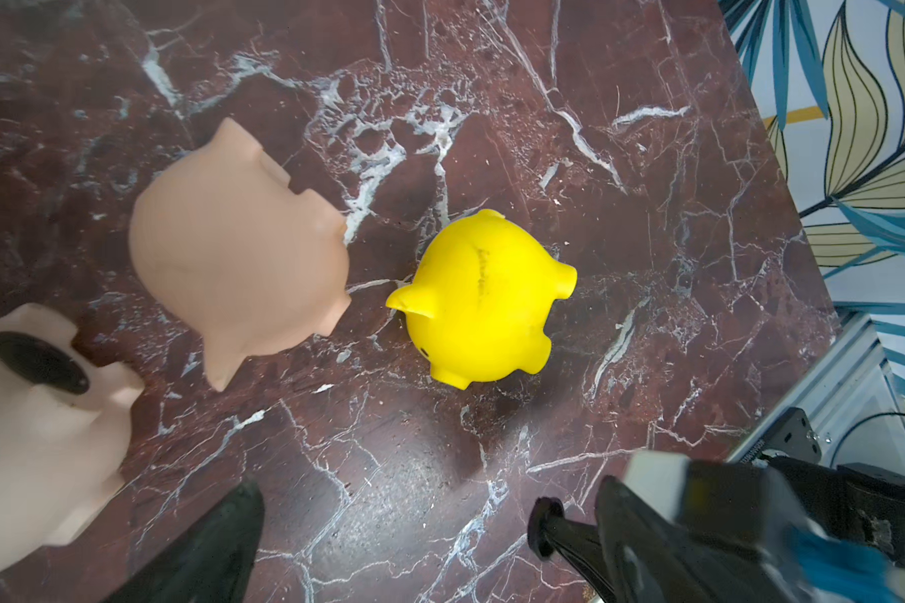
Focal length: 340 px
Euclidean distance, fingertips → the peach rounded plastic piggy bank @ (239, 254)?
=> 13.4cm in a straight line.
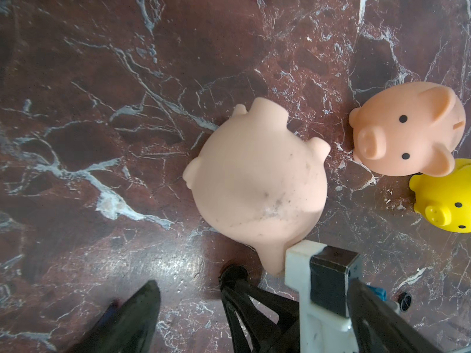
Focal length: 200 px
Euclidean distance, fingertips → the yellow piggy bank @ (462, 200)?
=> 35.5cm in a straight line.
